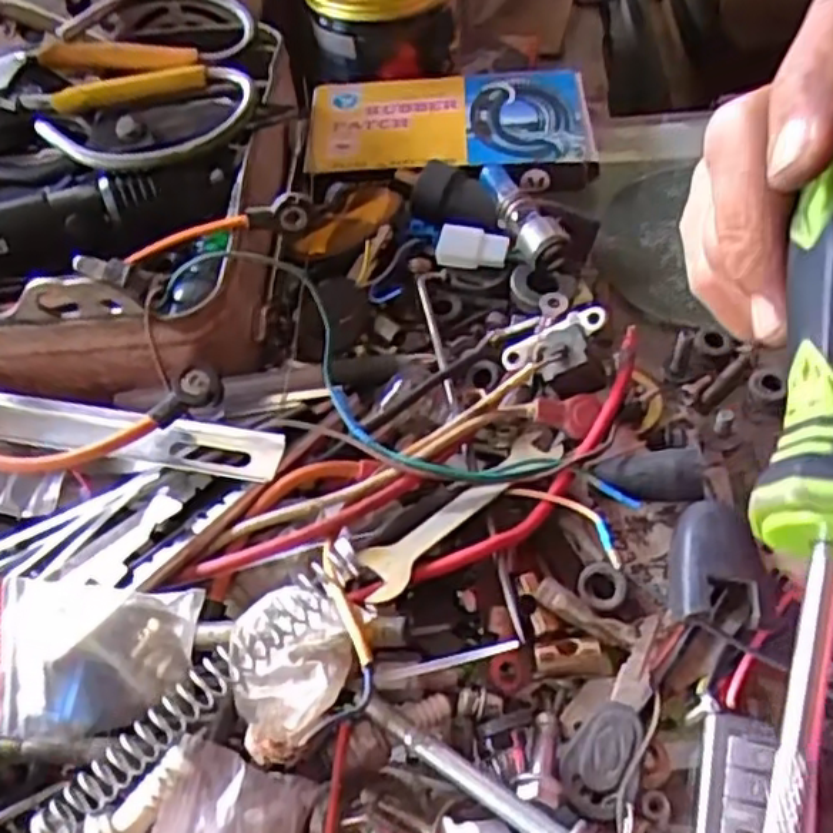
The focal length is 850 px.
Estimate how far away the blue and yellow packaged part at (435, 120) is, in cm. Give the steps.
Edges: (309, 130), (589, 114)
Actual size parallel to the image plane ≈ 14.0 cm
Apparent size = √((589 − 309)² + (130 − 114)²) = 280 px
Distance from the camera = focal length × actual size ÷ apparent size = 850 × 14.0 ÷ 280 = 42.5 cm
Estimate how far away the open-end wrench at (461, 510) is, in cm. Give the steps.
Edges: (377, 575), (559, 444)
Actual size parallel to the image plane ≈ 7.8 cm
Apparent size = √((559 − 377)² + (575 − 444)²) = 224 px
Distance from the camera = focal length × actual size ÷ apparent size = 850 × 7.8 ÷ 224 = 29.6 cm
